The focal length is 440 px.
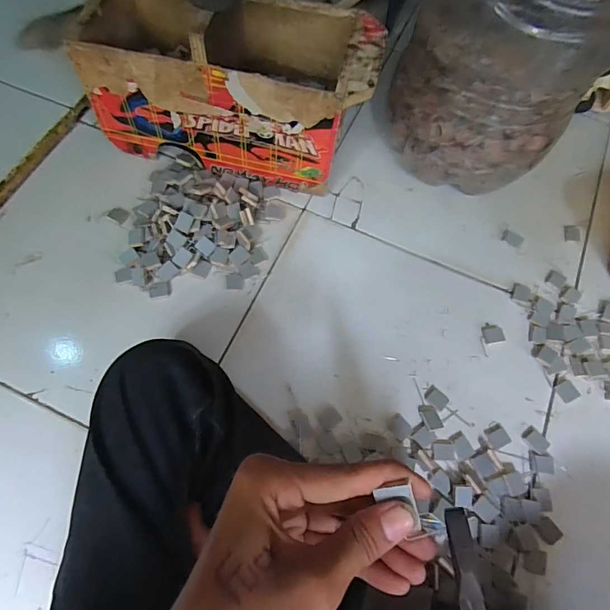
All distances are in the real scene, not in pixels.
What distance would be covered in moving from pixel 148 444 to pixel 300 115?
413 mm

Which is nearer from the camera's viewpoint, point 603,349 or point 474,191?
point 603,349

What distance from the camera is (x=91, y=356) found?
529 mm

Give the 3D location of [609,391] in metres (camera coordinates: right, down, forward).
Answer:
(0.380, 0.109, 0.560)

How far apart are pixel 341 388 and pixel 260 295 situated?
0.162 metres

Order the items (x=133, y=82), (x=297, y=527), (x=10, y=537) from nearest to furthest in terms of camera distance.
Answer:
(x=297, y=527) → (x=10, y=537) → (x=133, y=82)

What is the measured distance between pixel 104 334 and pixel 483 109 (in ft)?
1.751

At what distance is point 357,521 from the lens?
21.4 centimetres

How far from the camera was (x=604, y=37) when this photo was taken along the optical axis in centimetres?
45.0

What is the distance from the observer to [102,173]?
25.25 inches

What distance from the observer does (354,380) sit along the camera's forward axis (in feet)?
1.796

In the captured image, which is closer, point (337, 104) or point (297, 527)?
point (297, 527)

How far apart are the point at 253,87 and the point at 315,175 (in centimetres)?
14.2

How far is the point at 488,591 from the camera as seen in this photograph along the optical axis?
1.507 ft

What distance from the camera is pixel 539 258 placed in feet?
2.107

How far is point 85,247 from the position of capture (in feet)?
1.933

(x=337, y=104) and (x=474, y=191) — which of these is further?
(x=474, y=191)

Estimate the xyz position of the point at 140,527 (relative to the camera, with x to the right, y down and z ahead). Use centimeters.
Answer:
(-13.8, 18.7, 35.8)

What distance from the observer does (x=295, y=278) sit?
601 mm

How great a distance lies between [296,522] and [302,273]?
0.401 meters

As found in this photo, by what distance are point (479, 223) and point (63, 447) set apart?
0.630 metres

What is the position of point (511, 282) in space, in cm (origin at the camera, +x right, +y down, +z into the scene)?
(28.4, -3.0, 61.7)

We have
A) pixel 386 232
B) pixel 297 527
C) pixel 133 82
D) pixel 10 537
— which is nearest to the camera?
pixel 297 527
